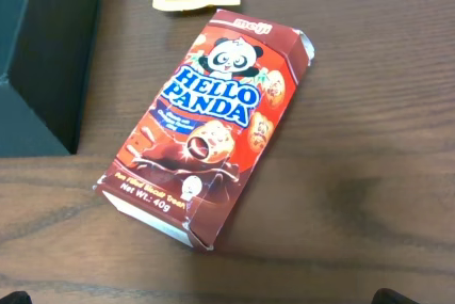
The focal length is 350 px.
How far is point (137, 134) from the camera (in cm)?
19.2
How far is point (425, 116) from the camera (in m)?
0.228
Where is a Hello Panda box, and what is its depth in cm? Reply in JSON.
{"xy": [174, 179], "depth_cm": 17.8}
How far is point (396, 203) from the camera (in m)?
0.207
